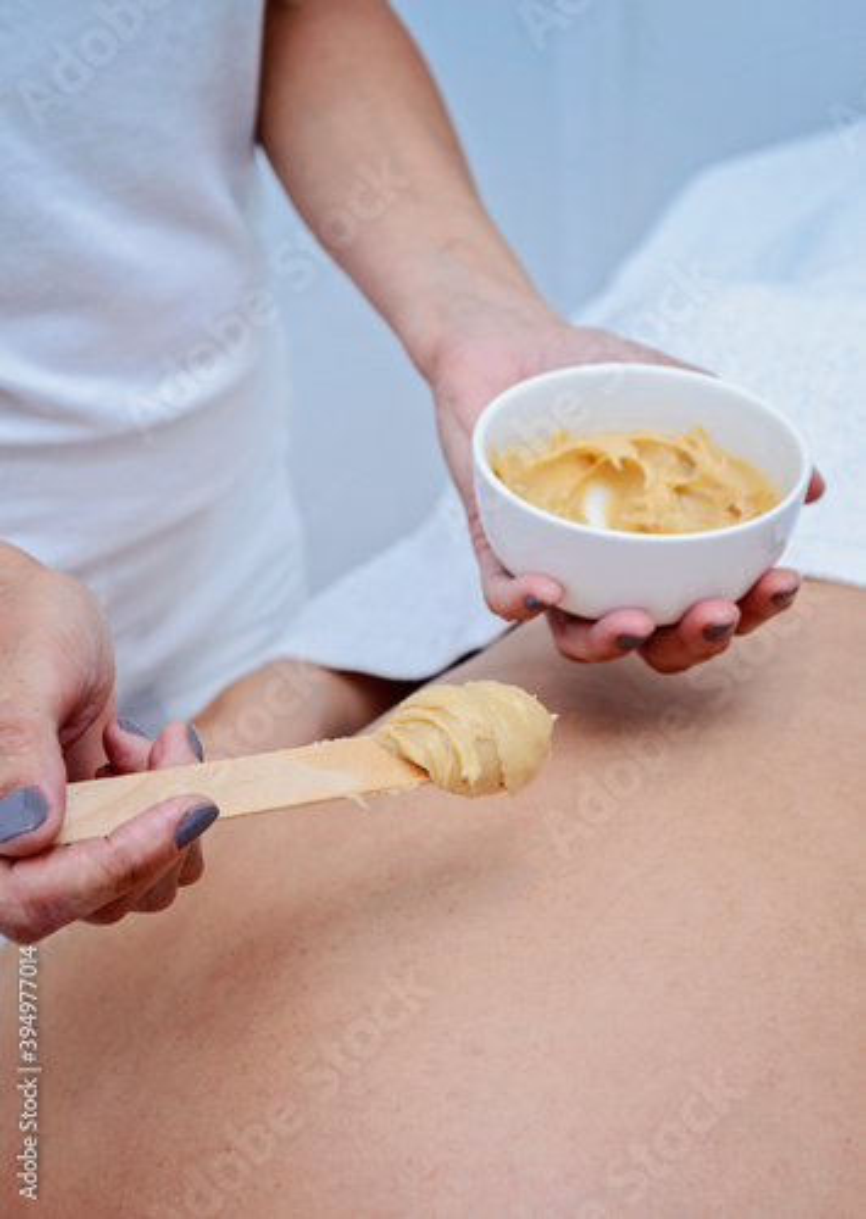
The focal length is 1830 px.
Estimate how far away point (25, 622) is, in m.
0.552
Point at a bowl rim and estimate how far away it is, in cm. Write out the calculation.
Pixel: (659, 376)
Opposite edges: (472, 435), (811, 469)
Apparent span = sqrt((811 - 472)^2 + (469 - 435)^2) = 341 px
Real span ≈ 11.9 cm
Distance from the camera = focal length * real span / apparent span = 1830 * 11.9 / 341 = 63.9 cm
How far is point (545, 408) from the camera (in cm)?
64.1
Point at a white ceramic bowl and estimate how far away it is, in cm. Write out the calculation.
Pixel: (620, 552)
Opposite edges: (476, 471), (801, 505)
Apparent span = sqrt((801 - 476)^2 + (505 - 471)^2) = 327 px
Real span ≈ 10.6 cm
Distance from the camera = focal length * real span / apparent span = 1830 * 10.6 / 327 = 59.3 cm
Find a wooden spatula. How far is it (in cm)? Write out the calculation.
Pixel: (245, 786)
Opposite edges: (69, 805), (425, 771)
Apparent span = sqrt((425 - 69)^2 + (805 - 771)^2) = 358 px
Real span ≈ 10.5 cm
Distance from the camera = focal length * real span / apparent span = 1830 * 10.5 / 358 = 53.7 cm
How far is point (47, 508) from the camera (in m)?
0.709
